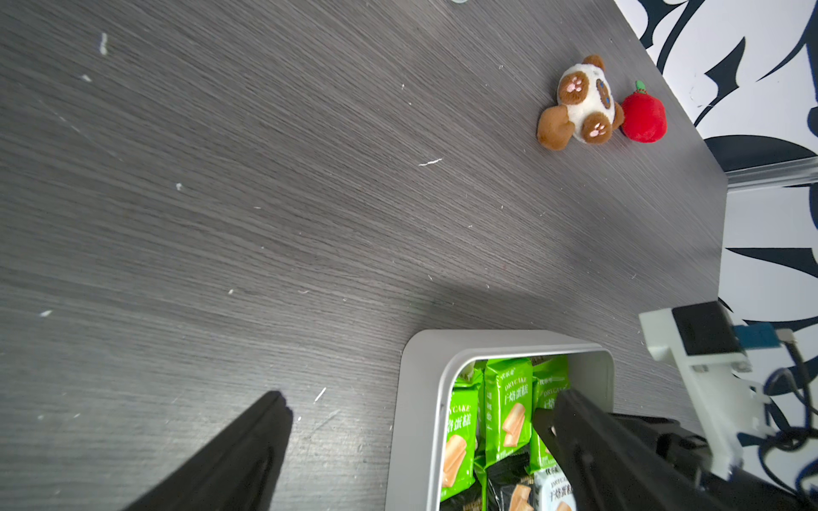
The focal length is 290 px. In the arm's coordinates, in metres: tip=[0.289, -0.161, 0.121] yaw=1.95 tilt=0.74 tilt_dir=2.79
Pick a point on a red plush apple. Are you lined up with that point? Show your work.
Red plush apple: at (646, 121)
Spot straight below the gripper: (327, 341)
Offset right in the image ≈ 0.384 m
Offset up in the image ≈ 0.214 m
Image right, in the arm's axes = (cos(yaw), sin(yaw)) = (cos(1.95), sin(1.95)) = (-0.370, 0.929)
Image up, in the arm's axes = (-sin(yaw), cos(yaw)) = (-0.929, -0.370)
Move = offset right · image right + offset up · image up = 0.384 · (-0.370, 0.929) + 0.214 · (-0.929, -0.370) = (-0.341, 0.278) m
Target = tip + move = (0.289, -0.161) + (-0.341, 0.278) = (-0.052, 0.117) m
Length of the move = √((-0.341)² + 0.278²) = 0.440 m
Lined up (within 0.02 m)? 0.440 ≥ 0.02, so no
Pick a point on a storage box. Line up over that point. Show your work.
Storage box: at (436, 363)
Spot straight below the gripper: (327, 341)
Offset right in the image ≈ 0.057 m
Offset up in the image ≈ -0.012 m
Image right, in the arm's axes = (cos(yaw), sin(yaw)) = (cos(1.95), sin(1.95)) = (-0.370, 0.929)
Image up, in the arm's axes = (-sin(yaw), cos(yaw)) = (-0.929, -0.370)
Move = offset right · image right + offset up · image up = 0.057 · (-0.370, 0.929) + (-0.012) · (-0.929, -0.370) = (-0.010, 0.057) m
Target = tip + move = (0.289, -0.161) + (-0.010, 0.057) = (0.279, -0.104) m
Length of the move = √((-0.010)² + 0.057²) = 0.058 m
Lined up before the move (within 0.02 m)? 0.058 ≥ 0.02, so no
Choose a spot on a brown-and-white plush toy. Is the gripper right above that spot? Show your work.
Brown-and-white plush toy: at (586, 114)
Spot straight below the gripper: (327, 341)
Offset right in the image ≈ 0.246 m
Offset up in the image ≈ 0.187 m
Image right, in the arm's axes = (cos(yaw), sin(yaw)) = (cos(1.95), sin(1.95)) = (-0.370, 0.929)
Image up, in the arm's axes = (-sin(yaw), cos(yaw)) = (-0.929, -0.370)
Move = offset right · image right + offset up · image up = 0.246 · (-0.370, 0.929) + 0.187 · (-0.929, -0.370) = (-0.265, 0.159) m
Target = tip + move = (0.289, -0.161) + (-0.265, 0.159) = (0.024, -0.002) m
Length of the move = √((-0.265)² + 0.159²) = 0.309 m
Lined up (within 0.02 m)? 0.309 ≥ 0.02, so no
